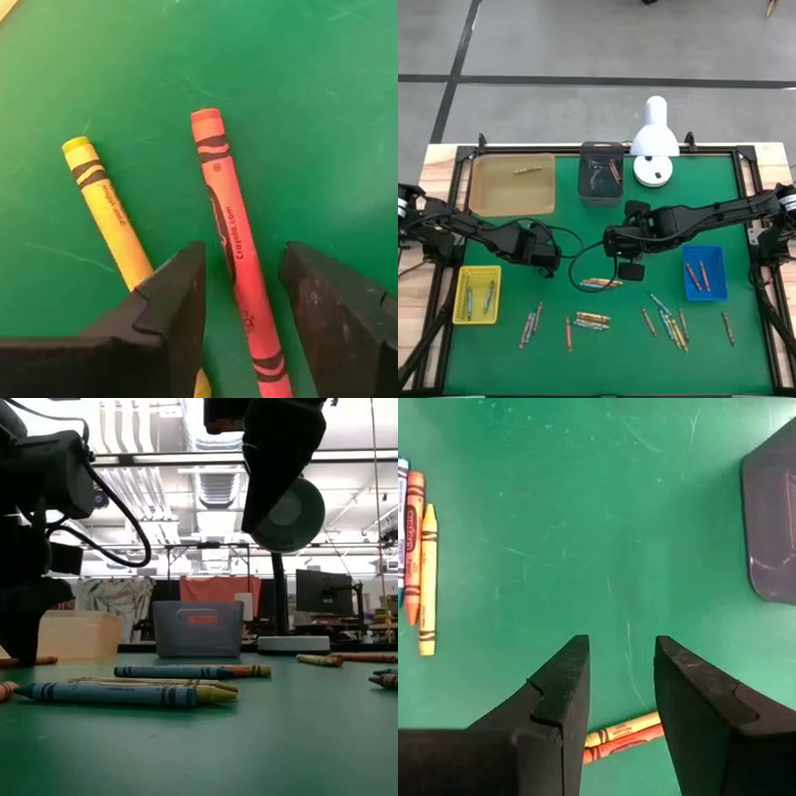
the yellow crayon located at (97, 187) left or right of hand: Left
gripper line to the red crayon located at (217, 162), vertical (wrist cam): 0.03 metres up
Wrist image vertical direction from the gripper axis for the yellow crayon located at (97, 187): Up
